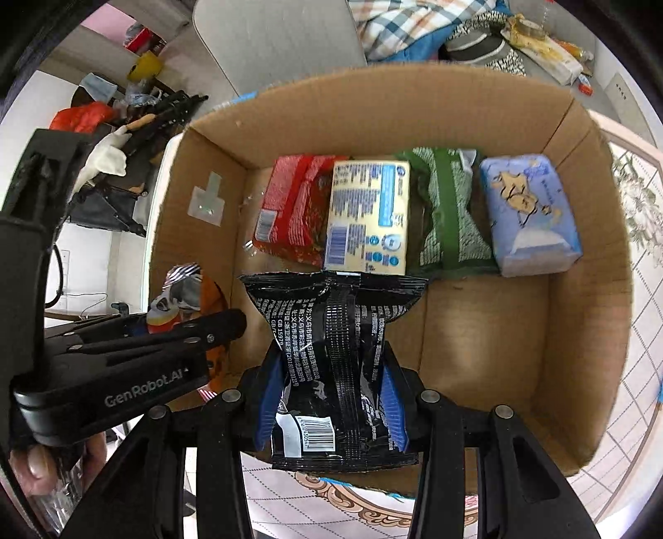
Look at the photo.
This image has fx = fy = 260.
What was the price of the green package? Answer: The photo cannot show that.
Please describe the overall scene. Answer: A black robotic gripper holds a black package over an open cardboard box that contains several other colourful packages. The box rests on a surface with a white, patterned covering. A chair, a checked cloth and assorted clutter are visible in the background.
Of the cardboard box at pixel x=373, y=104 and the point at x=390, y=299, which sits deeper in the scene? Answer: cardboard box at pixel x=373, y=104
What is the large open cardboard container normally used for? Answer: It is normally used for storing or transporting goods.
